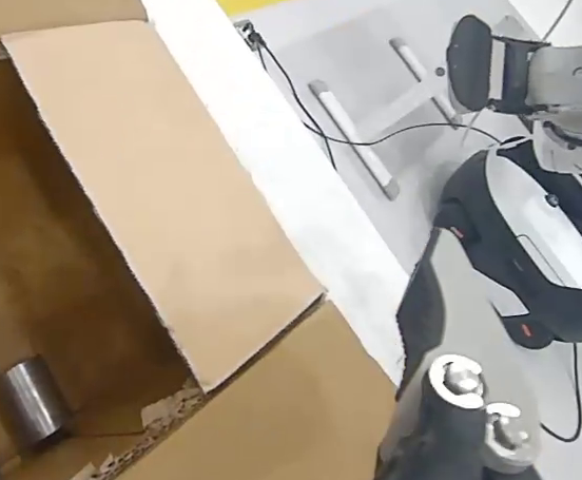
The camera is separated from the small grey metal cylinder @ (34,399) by 30.8 cm.
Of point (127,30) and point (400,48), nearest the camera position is point (127,30).
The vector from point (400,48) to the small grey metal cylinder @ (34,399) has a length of 233.3 cm.
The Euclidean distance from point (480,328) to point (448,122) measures 234.4 cm.
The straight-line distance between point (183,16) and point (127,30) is 31.4 cm.
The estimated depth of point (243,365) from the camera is 29.4 cm.
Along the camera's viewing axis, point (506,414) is 9.6 cm out.
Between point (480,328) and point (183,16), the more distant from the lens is point (183,16).
